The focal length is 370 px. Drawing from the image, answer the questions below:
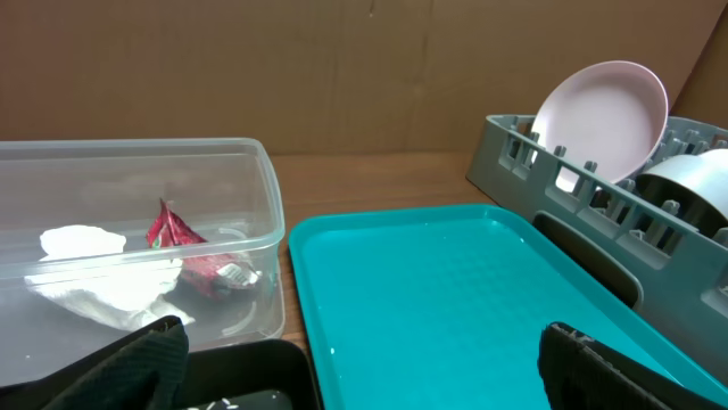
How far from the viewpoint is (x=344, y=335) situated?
30.6 centimetres

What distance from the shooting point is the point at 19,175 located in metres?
0.322

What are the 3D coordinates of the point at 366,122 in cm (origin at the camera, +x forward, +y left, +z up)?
(63.0, -0.2, 14.3)

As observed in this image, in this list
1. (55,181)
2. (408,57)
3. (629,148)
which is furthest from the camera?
(408,57)

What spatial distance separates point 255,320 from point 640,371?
273 mm

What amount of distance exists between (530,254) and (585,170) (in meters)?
0.114

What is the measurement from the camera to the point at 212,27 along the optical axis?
491mm

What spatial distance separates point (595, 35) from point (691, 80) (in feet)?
1.206

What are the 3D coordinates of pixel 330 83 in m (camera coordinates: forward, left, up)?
(0.577, 0.055, 0.192)

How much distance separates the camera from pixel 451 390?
0.272 m

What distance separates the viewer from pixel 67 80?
18.70 inches

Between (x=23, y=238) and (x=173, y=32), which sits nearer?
(x=23, y=238)

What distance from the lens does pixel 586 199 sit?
420mm

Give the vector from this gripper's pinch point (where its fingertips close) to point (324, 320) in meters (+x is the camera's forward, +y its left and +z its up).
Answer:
(0.222, 0.034, -0.064)

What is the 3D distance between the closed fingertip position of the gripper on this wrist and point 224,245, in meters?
0.157

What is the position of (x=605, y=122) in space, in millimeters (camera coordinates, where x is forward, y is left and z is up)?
(510, -335, 117)

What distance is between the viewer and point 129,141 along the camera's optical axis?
34.3 cm

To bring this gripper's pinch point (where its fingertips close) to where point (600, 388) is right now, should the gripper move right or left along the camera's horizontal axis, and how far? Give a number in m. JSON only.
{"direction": "right", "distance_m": 0.048}

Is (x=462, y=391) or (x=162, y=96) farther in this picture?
(x=162, y=96)

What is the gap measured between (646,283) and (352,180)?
37.5 cm

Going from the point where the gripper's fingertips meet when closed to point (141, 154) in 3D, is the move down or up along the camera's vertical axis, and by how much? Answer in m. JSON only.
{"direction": "up", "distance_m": 0.083}

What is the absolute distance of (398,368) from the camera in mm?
284

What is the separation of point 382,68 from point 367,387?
478 mm

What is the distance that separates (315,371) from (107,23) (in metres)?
0.489

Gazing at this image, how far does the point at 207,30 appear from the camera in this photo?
0.492 meters

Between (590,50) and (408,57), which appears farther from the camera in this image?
(590,50)

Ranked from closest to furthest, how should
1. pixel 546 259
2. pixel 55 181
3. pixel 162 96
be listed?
pixel 55 181, pixel 546 259, pixel 162 96
